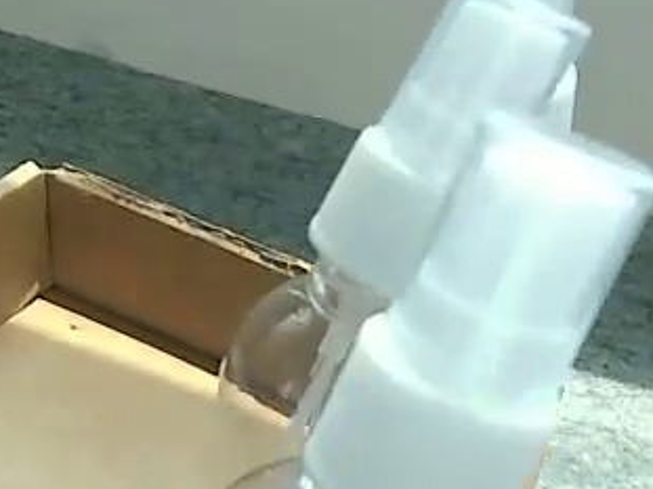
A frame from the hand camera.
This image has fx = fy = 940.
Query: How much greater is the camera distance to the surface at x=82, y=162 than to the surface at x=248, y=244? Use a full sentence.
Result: Along the optical axis, the surface at x=82, y=162 is offset behind the surface at x=248, y=244 by 9.0 centimeters.
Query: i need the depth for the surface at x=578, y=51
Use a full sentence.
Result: The range from the camera to the surface at x=578, y=51 is 12.6 centimeters.
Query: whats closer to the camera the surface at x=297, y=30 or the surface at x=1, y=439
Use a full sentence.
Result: Between the surface at x=297, y=30 and the surface at x=1, y=439, the lens is nearest to the surface at x=1, y=439.
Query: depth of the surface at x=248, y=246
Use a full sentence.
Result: The z-distance from the camera to the surface at x=248, y=246 is 25.0 centimeters.
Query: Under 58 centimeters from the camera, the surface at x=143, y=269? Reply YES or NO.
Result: YES.
